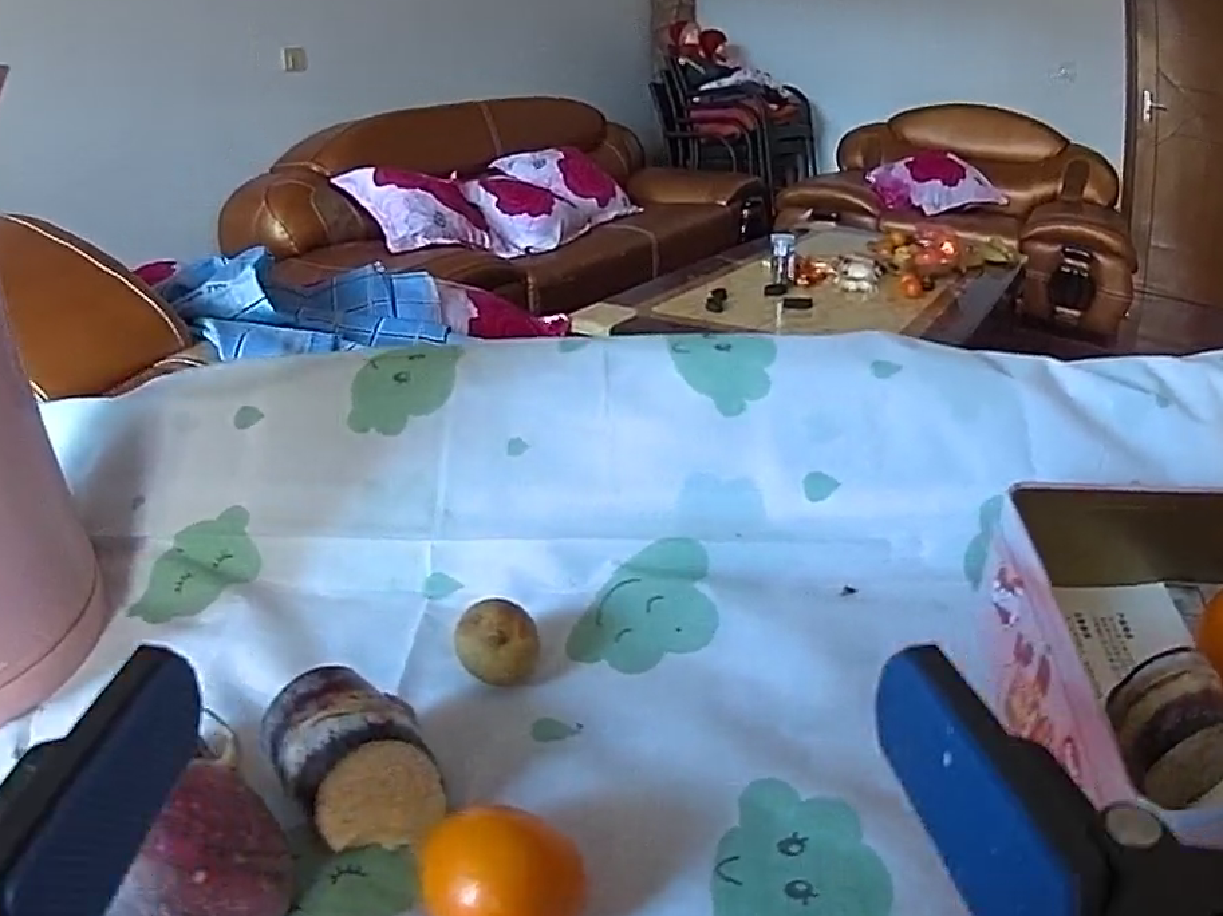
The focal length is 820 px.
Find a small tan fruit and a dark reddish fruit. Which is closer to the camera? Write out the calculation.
Small tan fruit: pixel (494, 636), depth ≈ 24.6 cm
Dark reddish fruit: pixel (205, 896), depth ≈ 13.9 cm
Compare the depths: 13.9 < 24.6
Closer to the camera: dark reddish fruit
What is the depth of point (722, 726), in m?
0.227
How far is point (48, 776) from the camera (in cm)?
7.2
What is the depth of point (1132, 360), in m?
0.316
